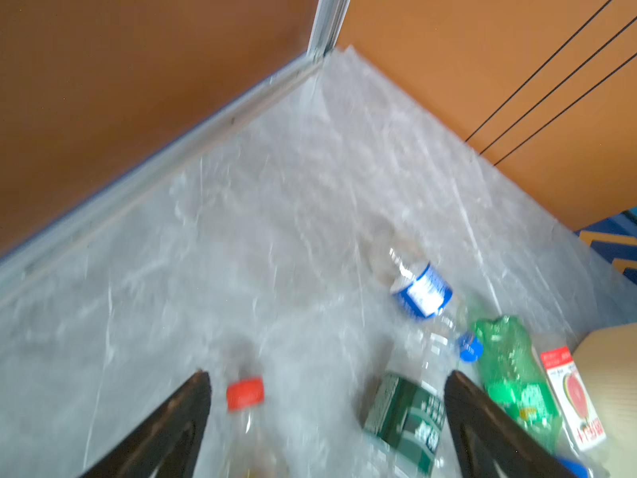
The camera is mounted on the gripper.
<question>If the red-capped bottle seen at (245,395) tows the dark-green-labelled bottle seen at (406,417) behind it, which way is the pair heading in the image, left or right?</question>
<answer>left</answer>
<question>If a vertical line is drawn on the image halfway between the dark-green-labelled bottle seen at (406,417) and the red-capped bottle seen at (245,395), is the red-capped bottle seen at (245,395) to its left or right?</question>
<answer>left</answer>
